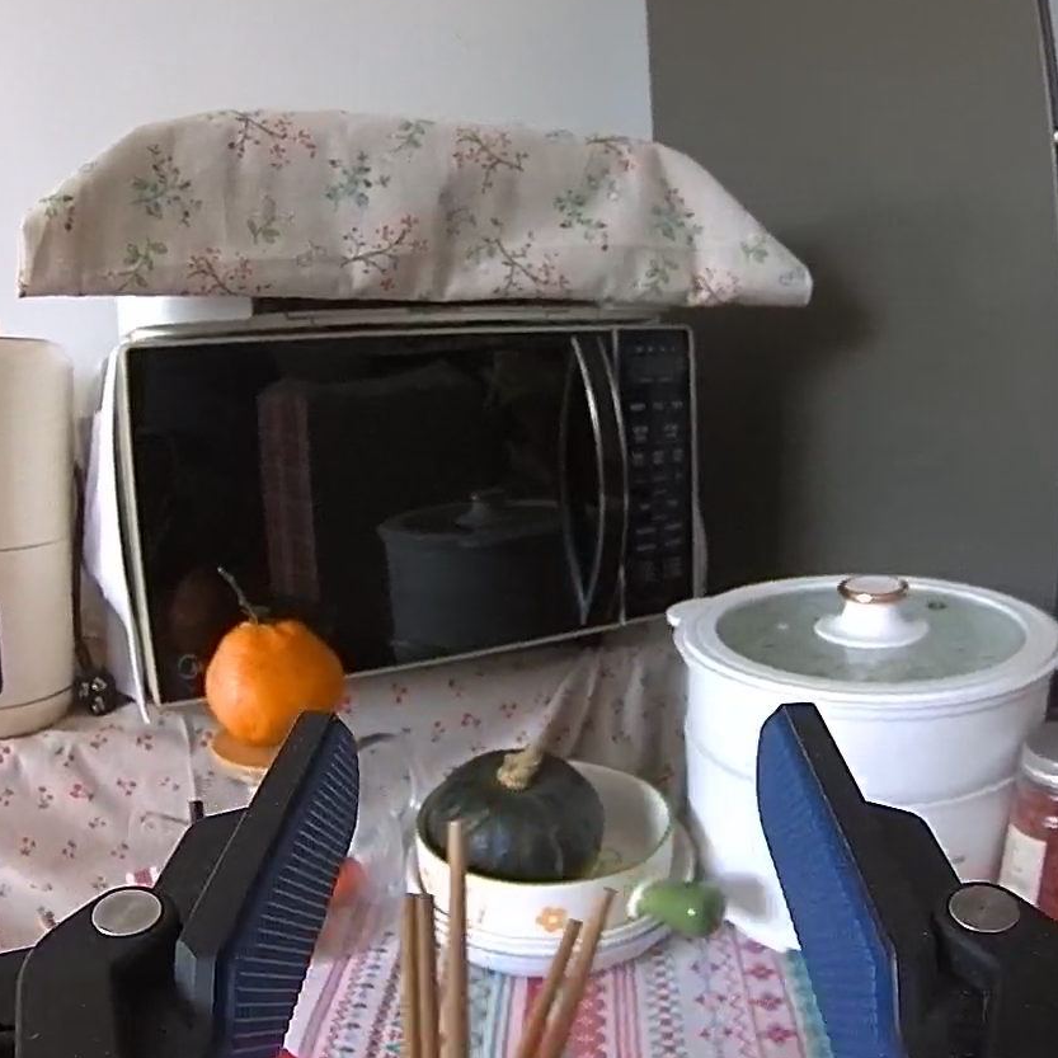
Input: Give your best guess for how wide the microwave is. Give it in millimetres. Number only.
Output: 267
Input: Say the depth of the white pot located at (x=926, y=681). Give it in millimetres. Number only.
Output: 456
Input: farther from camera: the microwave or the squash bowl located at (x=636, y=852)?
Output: microwave
